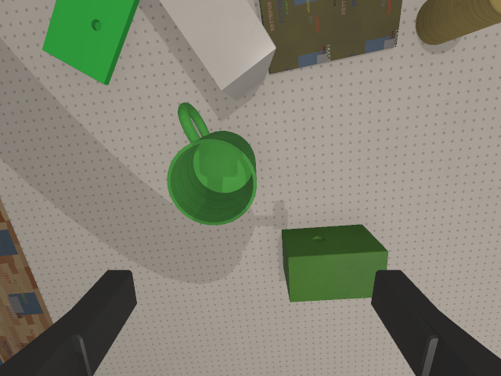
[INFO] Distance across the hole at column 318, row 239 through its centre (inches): 0.6
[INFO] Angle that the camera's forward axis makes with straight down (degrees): 17
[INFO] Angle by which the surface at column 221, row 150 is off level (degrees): 0
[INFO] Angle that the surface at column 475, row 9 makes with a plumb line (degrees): 0
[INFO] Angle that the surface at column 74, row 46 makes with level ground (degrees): 0
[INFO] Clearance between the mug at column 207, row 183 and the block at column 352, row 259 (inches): 3.0
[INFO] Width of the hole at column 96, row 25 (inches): 0.4
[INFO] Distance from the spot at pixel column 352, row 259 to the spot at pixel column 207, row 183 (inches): 7.5
